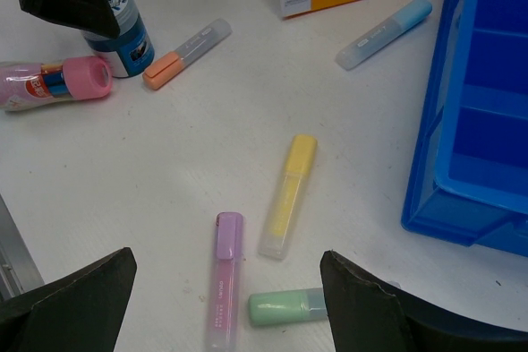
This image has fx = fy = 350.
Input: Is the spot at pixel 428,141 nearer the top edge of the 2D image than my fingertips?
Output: yes
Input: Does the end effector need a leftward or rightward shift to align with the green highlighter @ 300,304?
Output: right
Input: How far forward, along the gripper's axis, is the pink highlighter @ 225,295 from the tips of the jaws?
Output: approximately 4.8 cm
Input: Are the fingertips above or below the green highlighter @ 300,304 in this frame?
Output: above
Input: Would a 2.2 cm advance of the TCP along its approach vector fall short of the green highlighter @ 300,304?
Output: yes
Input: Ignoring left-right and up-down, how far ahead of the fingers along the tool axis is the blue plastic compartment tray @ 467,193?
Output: approximately 6.8 cm
